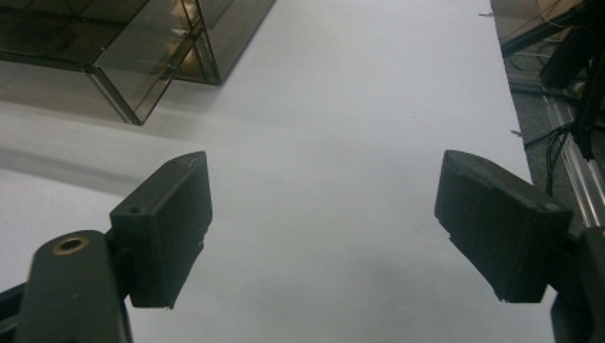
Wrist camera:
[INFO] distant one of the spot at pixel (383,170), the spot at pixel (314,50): spot at pixel (314,50)
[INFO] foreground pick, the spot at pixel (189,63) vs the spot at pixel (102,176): spot at pixel (102,176)
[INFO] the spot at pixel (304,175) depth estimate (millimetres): 150
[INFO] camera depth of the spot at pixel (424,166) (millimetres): 152
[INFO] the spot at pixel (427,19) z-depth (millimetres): 231
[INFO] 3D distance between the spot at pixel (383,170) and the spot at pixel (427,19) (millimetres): 150
